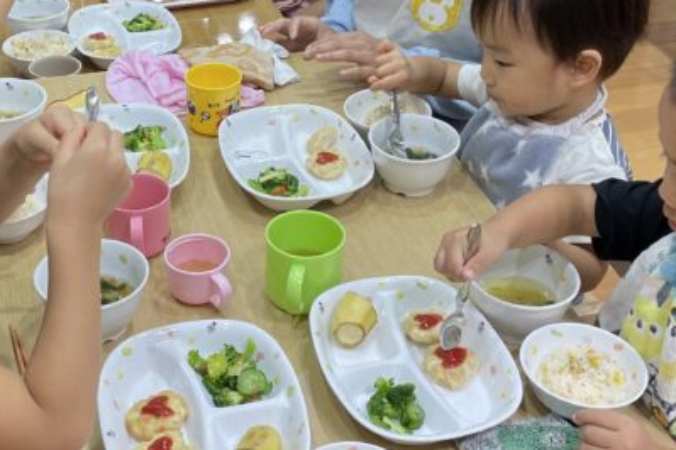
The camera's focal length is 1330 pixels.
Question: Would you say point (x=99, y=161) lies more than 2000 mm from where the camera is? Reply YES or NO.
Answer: NO

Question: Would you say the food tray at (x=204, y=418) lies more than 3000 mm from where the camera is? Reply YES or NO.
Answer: NO

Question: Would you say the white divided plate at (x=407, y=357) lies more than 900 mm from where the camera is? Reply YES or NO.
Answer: YES

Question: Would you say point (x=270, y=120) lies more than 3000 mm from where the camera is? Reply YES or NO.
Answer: NO

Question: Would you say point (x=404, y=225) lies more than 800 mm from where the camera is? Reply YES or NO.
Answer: YES

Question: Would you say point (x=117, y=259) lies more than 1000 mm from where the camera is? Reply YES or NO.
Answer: YES

